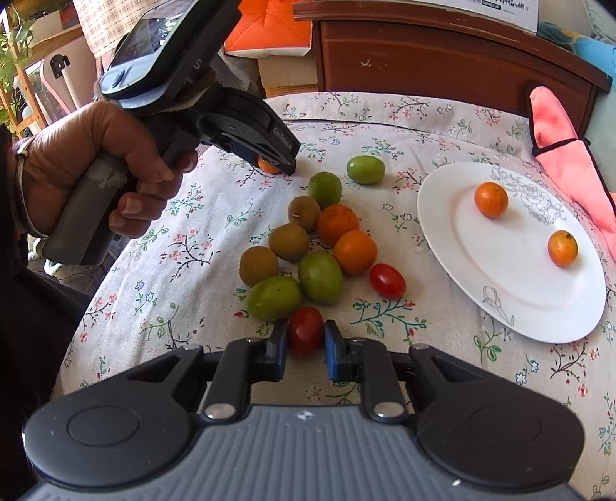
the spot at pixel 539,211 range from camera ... 0.225 metres
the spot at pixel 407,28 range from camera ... 0.274 metres
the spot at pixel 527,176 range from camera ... 0.276 metres
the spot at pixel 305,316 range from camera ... 0.139 metres
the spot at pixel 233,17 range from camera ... 0.124 metres
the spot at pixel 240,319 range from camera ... 0.190 metres
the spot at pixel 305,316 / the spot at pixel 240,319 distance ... 0.069 metres
